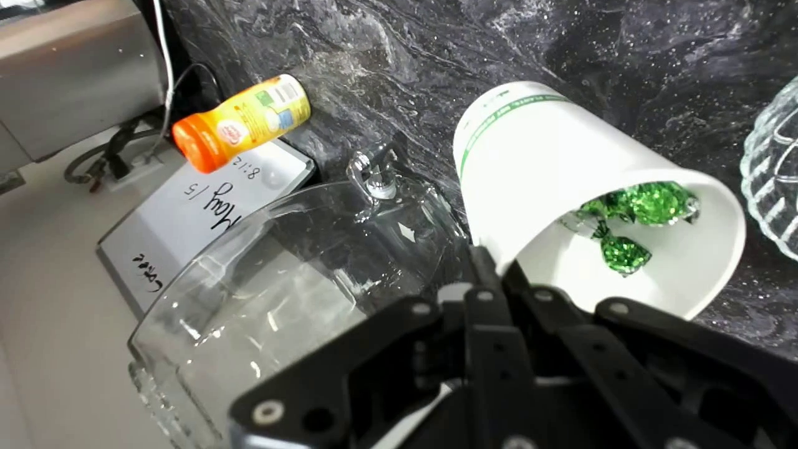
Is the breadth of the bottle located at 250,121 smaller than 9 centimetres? yes
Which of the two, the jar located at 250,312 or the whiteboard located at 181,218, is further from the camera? the whiteboard
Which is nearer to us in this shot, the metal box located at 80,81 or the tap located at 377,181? the tap
